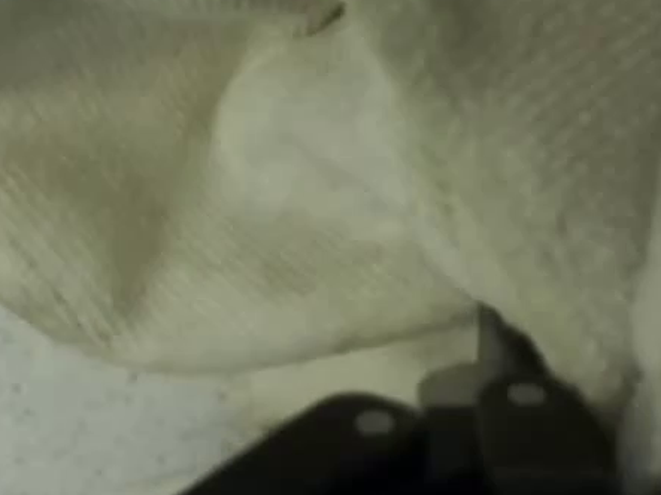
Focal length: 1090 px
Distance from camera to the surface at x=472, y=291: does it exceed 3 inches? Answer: Yes
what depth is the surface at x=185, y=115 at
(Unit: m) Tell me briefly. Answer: Along the camera's viewing axis, the surface at x=185, y=115 is 0.183 meters out.
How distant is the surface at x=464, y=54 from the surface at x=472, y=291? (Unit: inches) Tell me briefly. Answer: The Euclidean distance from the surface at x=472, y=291 to the surface at x=464, y=54 measures 1.2 inches.
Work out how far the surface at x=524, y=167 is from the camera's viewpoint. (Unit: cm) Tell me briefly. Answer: Along the camera's viewing axis, the surface at x=524, y=167 is 12.9 centimeters out.
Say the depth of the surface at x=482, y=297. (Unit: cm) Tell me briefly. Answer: The surface at x=482, y=297 has a depth from the camera of 14.0 centimeters.
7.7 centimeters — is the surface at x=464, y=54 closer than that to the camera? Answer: No
